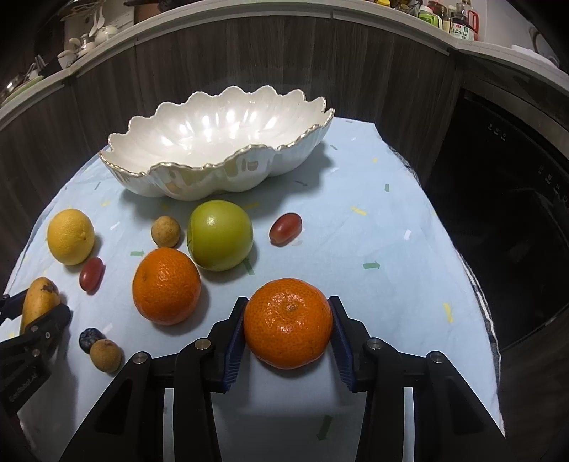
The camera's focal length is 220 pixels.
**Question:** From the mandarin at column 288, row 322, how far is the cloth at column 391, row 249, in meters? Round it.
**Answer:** 0.12 m

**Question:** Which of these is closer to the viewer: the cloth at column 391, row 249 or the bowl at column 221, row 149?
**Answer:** the cloth

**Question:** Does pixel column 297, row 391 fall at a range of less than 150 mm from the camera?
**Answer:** yes

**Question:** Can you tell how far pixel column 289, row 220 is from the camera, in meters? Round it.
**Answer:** 0.17 m

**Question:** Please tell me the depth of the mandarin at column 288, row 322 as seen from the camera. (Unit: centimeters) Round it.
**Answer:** 9 cm

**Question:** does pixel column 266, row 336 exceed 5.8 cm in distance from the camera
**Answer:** yes

